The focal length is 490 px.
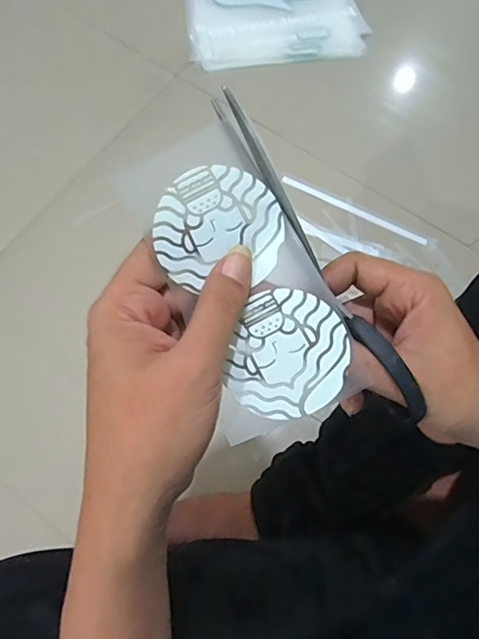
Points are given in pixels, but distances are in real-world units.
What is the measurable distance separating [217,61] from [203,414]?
2.282 ft

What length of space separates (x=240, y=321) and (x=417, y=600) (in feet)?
0.869

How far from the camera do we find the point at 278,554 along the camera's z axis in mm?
455

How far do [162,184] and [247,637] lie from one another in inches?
19.94

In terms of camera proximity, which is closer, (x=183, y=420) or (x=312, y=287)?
(x=183, y=420)

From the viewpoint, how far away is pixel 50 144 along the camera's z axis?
2.373ft

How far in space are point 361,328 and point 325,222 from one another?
1.496ft

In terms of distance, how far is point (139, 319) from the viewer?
237 millimetres

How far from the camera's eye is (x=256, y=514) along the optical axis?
0.513m

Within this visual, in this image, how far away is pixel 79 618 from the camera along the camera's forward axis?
8.96 inches

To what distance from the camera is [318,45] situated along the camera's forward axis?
2.525ft

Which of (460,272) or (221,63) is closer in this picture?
(460,272)

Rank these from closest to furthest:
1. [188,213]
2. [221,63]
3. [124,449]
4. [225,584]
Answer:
[124,449], [188,213], [225,584], [221,63]

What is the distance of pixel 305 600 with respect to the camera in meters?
0.438

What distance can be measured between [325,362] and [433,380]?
6.1 cm

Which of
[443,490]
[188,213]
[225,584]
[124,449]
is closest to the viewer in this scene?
[124,449]

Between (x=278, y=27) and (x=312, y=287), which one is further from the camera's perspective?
(x=278, y=27)

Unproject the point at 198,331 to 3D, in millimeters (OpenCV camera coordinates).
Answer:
(-20, 6, 231)

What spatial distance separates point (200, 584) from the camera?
40.5cm

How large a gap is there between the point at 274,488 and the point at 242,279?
33.5cm

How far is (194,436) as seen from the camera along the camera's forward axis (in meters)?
0.228

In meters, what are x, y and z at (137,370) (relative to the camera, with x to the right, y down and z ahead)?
(-0.047, 0.023, 0.226)

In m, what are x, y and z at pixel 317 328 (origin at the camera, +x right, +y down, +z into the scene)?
(0.041, 0.005, 0.254)
